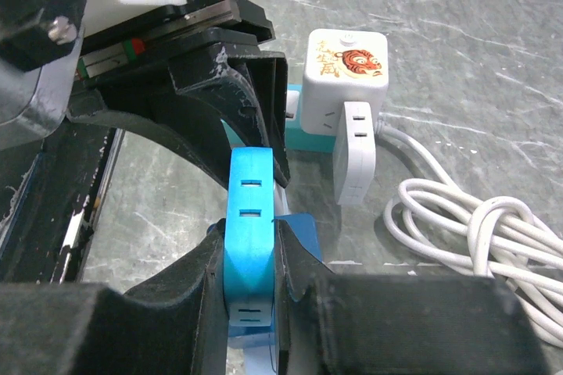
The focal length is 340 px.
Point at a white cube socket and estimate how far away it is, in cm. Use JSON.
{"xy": [345, 77], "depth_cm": 21.9}
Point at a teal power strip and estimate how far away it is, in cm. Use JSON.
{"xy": [301, 141], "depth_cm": 29.2}
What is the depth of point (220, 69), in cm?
11.9
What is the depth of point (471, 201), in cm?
24.4
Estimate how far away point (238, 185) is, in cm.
12.3
